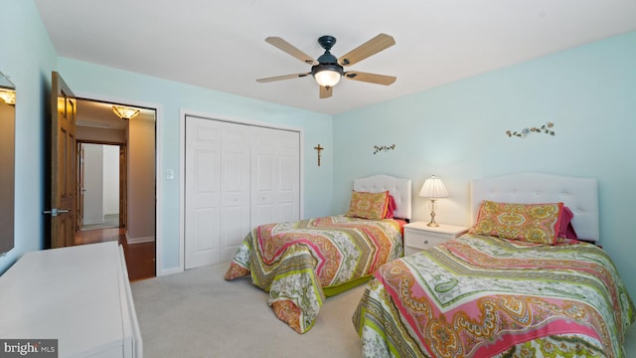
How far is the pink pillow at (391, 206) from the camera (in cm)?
388.3
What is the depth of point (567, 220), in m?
2.49
